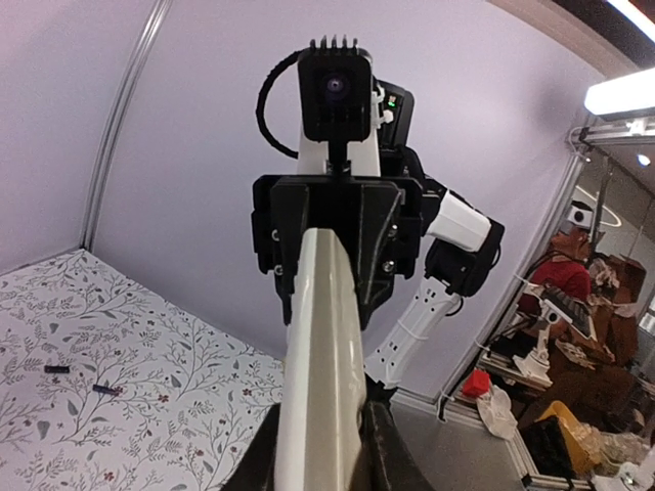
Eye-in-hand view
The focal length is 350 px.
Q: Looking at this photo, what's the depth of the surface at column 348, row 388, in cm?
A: Approximately 8.2 centimeters
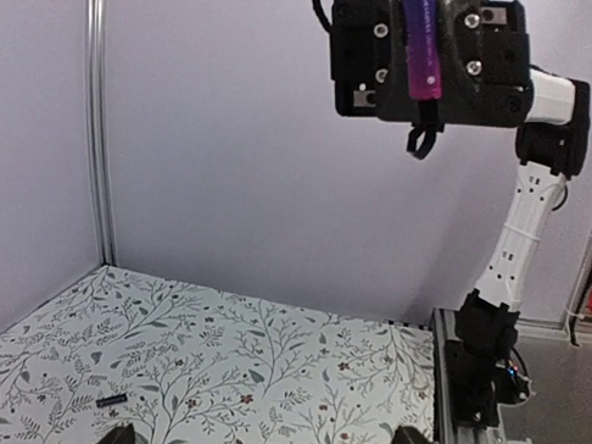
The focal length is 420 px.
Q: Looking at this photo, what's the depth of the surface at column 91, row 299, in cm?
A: Approximately 72.2 centimeters
